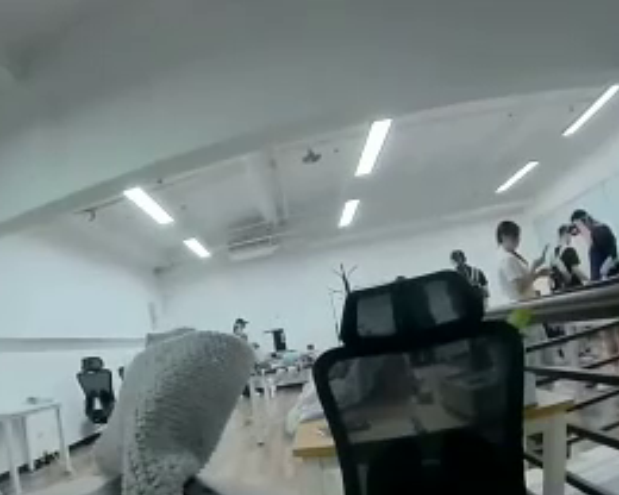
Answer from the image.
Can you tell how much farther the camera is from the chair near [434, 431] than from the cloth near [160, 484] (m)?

0.76 meters

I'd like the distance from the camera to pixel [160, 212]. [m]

4.18 meters

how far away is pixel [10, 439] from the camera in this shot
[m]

1.91 meters

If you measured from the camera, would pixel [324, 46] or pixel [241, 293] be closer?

Pixel [324, 46]

